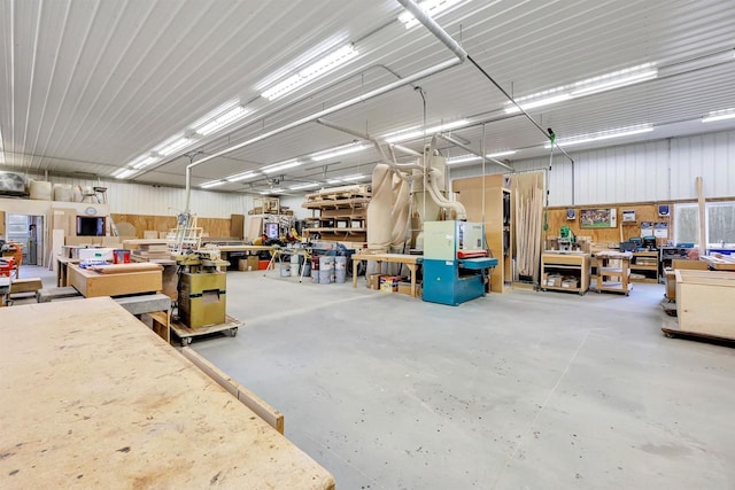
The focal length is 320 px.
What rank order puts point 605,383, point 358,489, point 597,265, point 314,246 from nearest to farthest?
point 358,489 < point 605,383 < point 597,265 < point 314,246

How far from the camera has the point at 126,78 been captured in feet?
17.4

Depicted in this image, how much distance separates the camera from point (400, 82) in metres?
4.54

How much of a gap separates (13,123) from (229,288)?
6289 mm

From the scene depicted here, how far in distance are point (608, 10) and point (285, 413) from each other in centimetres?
539

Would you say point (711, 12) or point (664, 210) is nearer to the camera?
point (711, 12)

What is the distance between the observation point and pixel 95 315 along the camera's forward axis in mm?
1557

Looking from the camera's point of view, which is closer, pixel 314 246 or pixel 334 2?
pixel 334 2

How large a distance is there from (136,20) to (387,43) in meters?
3.12

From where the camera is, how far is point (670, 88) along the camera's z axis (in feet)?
18.3

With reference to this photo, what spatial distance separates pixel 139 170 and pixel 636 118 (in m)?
15.1

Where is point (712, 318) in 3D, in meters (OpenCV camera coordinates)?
(3.79, 0.81, 3.52)

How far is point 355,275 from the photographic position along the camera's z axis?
733cm

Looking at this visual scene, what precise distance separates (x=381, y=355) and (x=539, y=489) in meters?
1.81

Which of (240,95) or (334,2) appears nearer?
(334,2)

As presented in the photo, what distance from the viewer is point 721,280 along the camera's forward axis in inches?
137

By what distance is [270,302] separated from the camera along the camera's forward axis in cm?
560

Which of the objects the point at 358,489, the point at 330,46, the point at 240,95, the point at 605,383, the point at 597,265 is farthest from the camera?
the point at 597,265

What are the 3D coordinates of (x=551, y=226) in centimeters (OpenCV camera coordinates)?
(580, -58, 1008)

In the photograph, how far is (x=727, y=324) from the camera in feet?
11.3

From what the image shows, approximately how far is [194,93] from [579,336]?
281 inches

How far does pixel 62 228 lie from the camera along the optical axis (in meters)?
9.67

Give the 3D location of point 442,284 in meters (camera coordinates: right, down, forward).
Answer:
(1.32, 0.69, 5.62)
